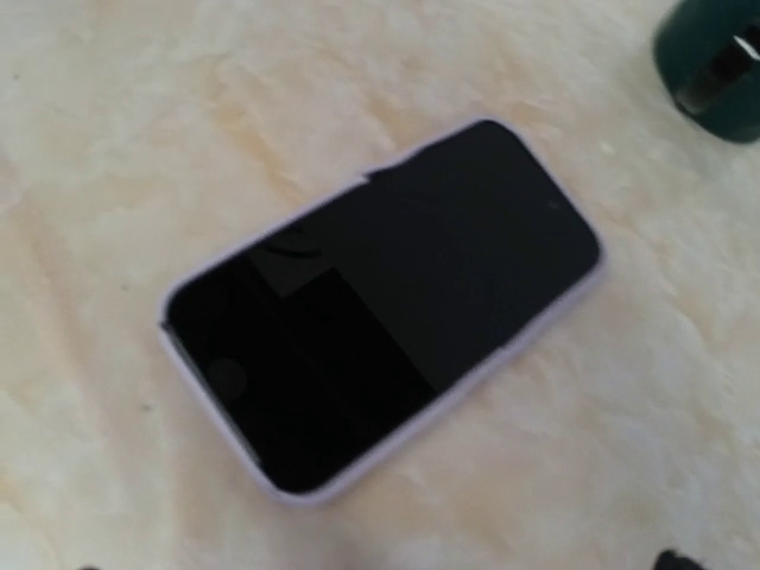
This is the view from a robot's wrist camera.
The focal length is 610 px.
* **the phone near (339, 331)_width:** 8 centimetres
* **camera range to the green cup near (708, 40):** 25 centimetres
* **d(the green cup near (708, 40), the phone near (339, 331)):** 22 centimetres
